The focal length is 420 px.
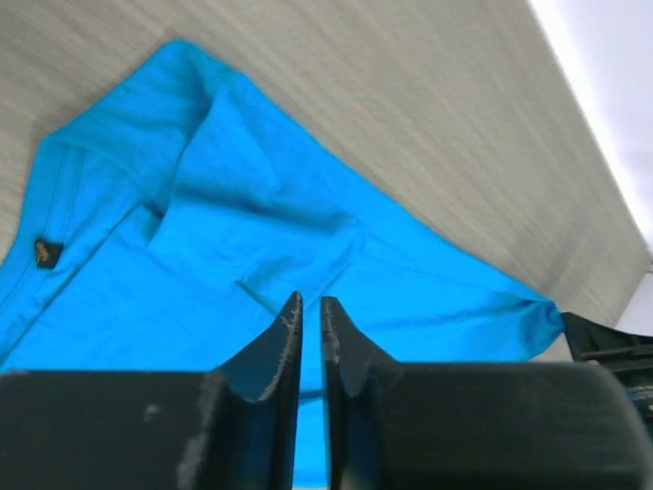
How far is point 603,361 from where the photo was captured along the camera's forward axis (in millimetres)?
480

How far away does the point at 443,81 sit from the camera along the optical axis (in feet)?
1.261

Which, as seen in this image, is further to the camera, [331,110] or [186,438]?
[331,110]

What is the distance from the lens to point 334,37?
12.41 inches

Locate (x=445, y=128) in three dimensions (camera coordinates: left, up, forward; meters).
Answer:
(-0.114, 0.112, 0.402)

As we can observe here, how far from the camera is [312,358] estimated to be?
1.256ft

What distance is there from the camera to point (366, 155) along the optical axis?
0.360 m

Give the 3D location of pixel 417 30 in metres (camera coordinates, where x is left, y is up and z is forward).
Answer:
(-0.077, 0.182, 0.354)

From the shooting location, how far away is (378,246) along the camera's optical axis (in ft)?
1.270

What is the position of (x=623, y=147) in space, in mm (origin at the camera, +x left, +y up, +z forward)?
(-399, 131, 559)

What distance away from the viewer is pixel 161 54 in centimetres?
25.1

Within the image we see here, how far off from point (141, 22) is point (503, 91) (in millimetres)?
349

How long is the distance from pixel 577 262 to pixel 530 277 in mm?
118

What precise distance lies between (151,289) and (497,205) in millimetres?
378

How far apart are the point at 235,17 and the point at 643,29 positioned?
1.253ft

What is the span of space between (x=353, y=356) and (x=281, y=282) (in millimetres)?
257

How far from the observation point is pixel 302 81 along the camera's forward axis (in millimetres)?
310

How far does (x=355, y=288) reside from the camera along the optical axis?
1.274 feet

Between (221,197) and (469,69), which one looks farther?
(469,69)

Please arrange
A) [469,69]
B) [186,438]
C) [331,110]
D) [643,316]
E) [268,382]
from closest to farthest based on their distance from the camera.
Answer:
[186,438] → [268,382] → [331,110] → [469,69] → [643,316]

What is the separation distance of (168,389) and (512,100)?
49.0 cm

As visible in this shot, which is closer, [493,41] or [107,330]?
[107,330]

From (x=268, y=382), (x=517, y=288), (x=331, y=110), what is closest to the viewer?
(x=268, y=382)
